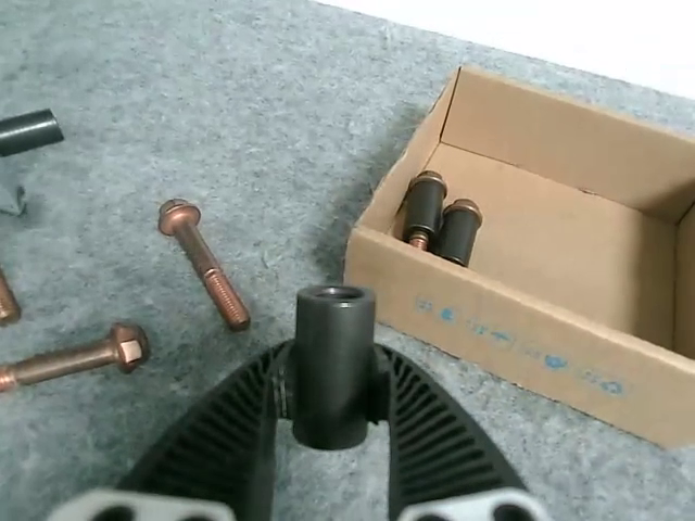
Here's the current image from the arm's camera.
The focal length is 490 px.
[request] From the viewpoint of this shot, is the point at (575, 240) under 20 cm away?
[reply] No
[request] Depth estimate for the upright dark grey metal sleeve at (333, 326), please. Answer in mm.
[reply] It's about 113 mm away.
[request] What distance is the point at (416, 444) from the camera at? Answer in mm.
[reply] That's 92 mm.
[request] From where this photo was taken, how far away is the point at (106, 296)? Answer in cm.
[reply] It's about 21.3 cm away.
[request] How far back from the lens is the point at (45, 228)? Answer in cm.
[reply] Approximately 23.3 cm.
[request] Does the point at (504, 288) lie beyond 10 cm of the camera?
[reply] Yes
